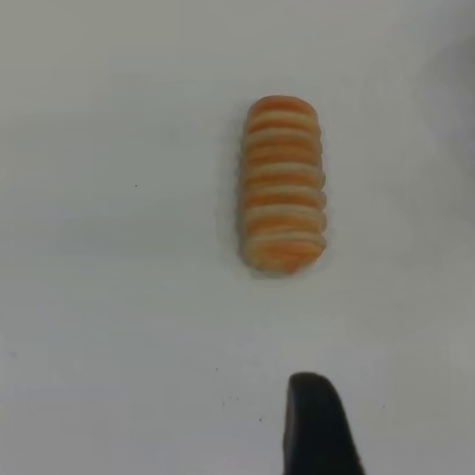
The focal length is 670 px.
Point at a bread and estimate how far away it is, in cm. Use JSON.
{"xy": [282, 198], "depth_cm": 48.6}
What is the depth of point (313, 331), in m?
0.489
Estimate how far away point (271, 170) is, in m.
0.497
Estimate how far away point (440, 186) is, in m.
0.542
